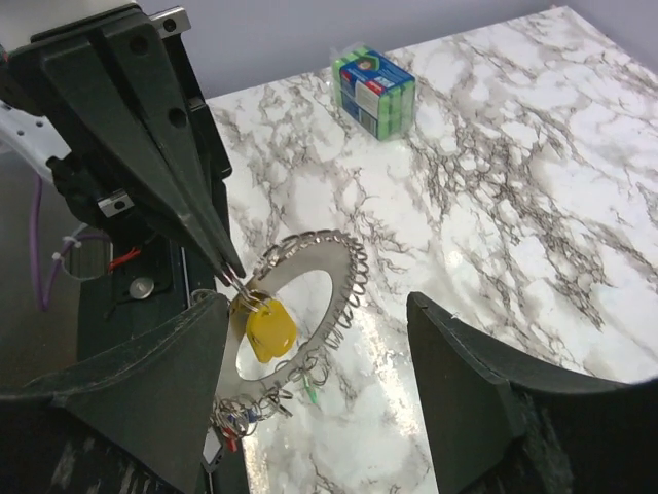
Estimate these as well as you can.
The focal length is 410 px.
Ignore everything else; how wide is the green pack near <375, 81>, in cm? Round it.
9 centimetres
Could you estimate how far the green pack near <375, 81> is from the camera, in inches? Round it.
21 inches
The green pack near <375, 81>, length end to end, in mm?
142 millimetres
